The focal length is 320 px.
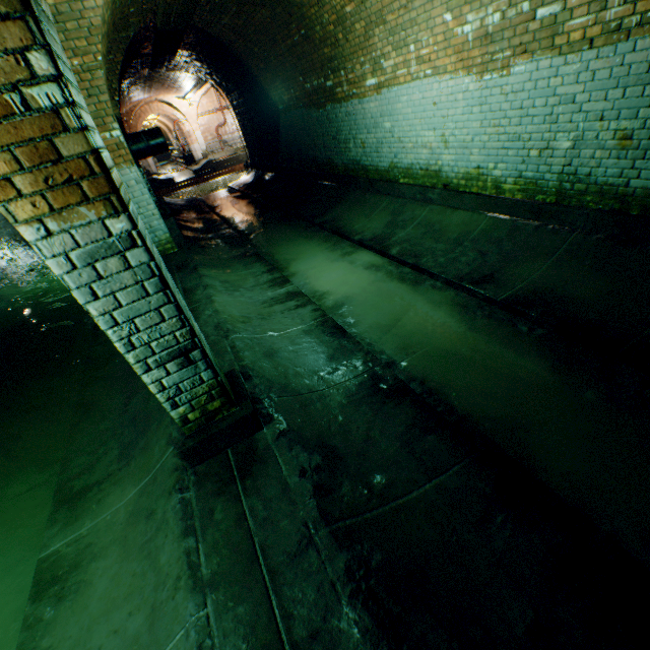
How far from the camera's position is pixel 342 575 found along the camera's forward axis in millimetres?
1723

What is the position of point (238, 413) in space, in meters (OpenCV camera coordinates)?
(-0.67, 0.69, 2.51)

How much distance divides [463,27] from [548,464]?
5231mm

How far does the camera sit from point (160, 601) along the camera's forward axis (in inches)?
76.2

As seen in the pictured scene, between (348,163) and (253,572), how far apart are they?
8.41 metres

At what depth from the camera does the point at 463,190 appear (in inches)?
214

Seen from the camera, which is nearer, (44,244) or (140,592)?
(44,244)

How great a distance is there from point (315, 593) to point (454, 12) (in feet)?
20.5

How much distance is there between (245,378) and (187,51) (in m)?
13.3

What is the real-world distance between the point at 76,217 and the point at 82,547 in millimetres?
2540

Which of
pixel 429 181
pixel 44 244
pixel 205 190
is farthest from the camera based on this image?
pixel 205 190

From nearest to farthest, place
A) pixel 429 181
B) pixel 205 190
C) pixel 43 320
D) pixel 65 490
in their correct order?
pixel 65 490, pixel 429 181, pixel 43 320, pixel 205 190

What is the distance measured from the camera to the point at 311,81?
7.91 metres

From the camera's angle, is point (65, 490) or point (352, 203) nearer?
point (65, 490)

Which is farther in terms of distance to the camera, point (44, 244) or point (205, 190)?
point (205, 190)

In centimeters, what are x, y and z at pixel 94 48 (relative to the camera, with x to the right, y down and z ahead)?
(-323, -388, 456)

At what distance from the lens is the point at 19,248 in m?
11.3

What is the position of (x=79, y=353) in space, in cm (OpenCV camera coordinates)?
(-411, 48, 544)

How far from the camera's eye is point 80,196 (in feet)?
5.10

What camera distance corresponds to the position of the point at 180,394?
2281mm

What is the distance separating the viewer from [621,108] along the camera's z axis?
3.28 meters

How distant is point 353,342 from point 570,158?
11.1 ft

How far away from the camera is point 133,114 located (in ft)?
76.7
